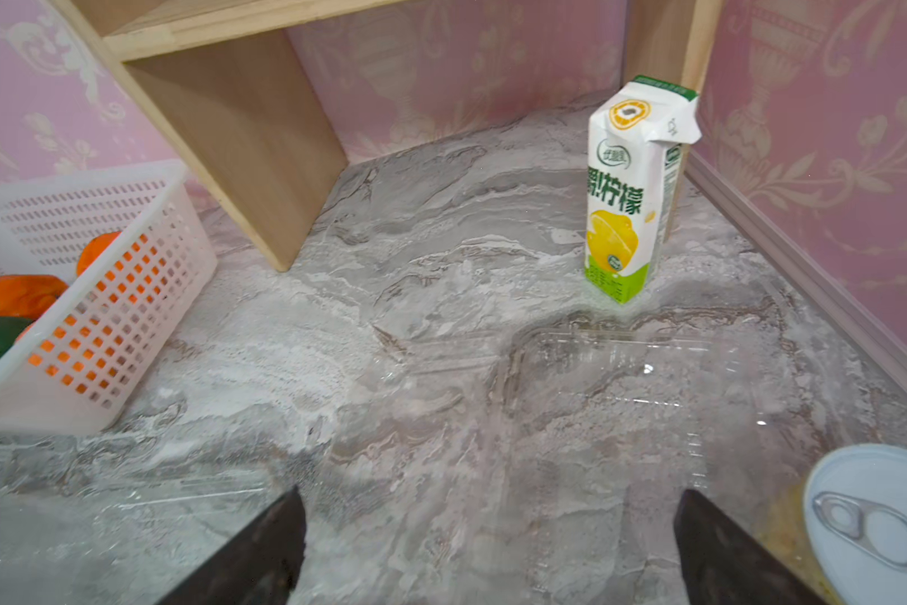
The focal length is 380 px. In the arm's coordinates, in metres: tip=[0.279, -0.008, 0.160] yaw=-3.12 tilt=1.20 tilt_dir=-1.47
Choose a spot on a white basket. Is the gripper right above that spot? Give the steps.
White basket: at (61, 384)
Going straight down, the gripper lands at: (536, 592)
Error right in the image ≈ -0.334 m
Error up in the image ≈ 0.111 m
Image right, in the arm's axes = (cos(yaw), sin(yaw)) = (cos(-3.12), sin(-3.12)) = (-1.000, -0.022)
Image up, in the arm's axes = (-sin(yaw), cos(yaw)) = (0.022, -1.000)
Move = error right · image right + error up · image up = -0.334 · (-1.000, -0.022) + 0.111 · (0.022, -1.000) = (0.336, -0.104) m
Goal = tip + move = (0.279, -0.008) + (0.336, -0.104) = (0.615, -0.112) m
Length of the move = √(0.336² + (-0.104)²) = 0.352 m
Lined up (within 0.02 m)? 0.352 ≥ 0.02, so no
